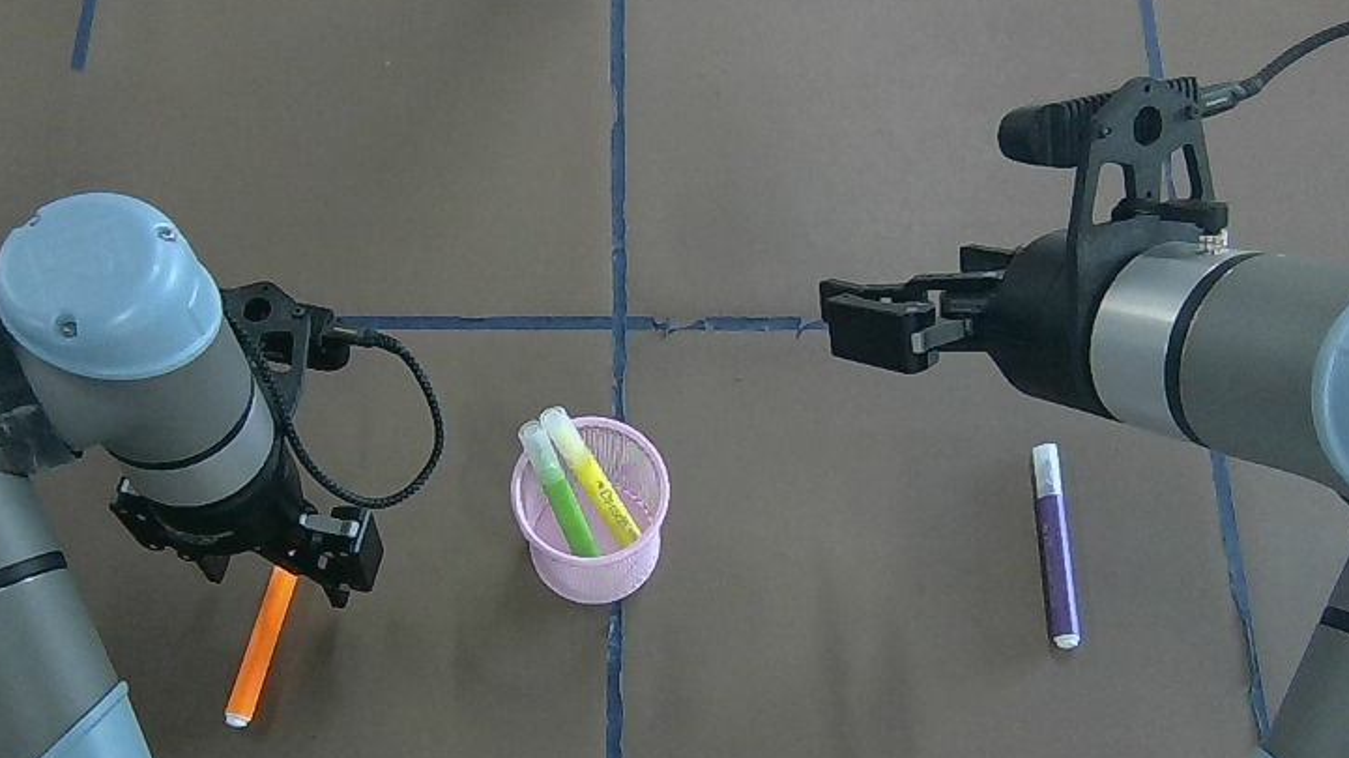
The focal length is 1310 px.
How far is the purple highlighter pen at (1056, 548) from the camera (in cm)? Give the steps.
Edges: (1045, 446), (1067, 651)
Physical size ≈ 13.5 cm
Size in pixels = √((1067 - 1045)² + (651 - 446)²) = 206 px
Depth = focal length × physical size / size in pixels = 1310 × 13.5 / 206 = 85.8 cm
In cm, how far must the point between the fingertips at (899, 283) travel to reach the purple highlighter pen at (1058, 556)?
25.1
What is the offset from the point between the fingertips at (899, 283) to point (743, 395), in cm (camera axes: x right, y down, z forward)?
-6.6, 4.5, 20.6
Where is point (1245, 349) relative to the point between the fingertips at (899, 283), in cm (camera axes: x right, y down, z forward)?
7.4, 5.7, -23.3
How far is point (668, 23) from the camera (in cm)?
98.6
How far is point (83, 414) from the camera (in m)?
0.53
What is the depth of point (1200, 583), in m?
0.83
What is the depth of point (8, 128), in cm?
94.6
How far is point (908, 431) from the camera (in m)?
0.87
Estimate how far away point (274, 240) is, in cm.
92.3
